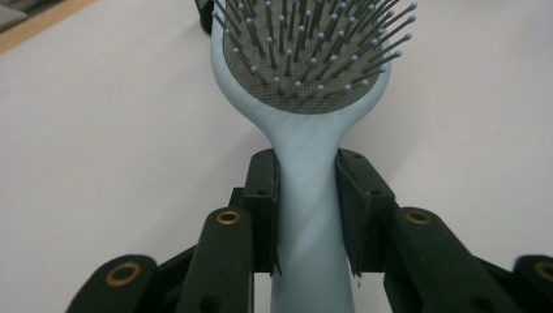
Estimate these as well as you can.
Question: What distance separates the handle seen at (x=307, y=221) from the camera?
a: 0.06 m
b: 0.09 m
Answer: b

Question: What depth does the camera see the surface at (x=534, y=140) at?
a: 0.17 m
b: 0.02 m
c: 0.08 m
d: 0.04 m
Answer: a

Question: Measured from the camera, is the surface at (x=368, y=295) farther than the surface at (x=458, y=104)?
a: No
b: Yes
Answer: a

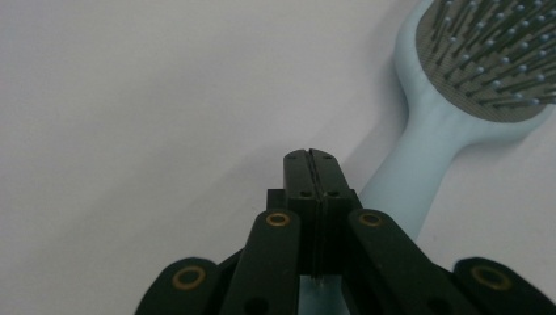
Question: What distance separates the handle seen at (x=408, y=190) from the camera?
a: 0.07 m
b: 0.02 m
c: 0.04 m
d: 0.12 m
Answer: d

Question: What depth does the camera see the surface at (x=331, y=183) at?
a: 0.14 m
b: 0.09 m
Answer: b

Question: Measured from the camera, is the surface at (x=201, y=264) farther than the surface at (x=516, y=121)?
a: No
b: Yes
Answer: a

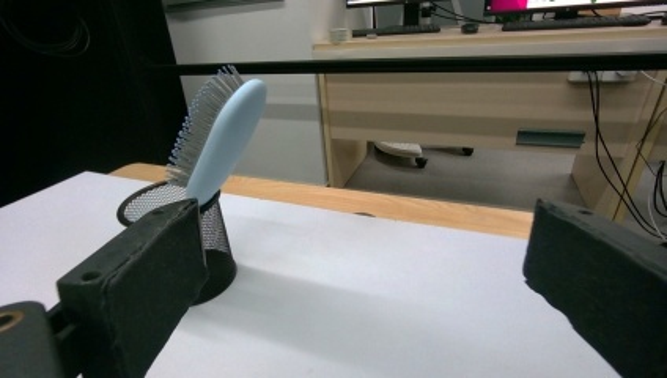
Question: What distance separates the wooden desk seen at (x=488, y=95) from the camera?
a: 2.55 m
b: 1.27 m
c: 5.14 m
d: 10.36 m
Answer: b

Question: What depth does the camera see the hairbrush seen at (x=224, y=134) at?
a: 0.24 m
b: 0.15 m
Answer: a

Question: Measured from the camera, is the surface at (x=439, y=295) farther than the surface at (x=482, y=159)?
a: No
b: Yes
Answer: a

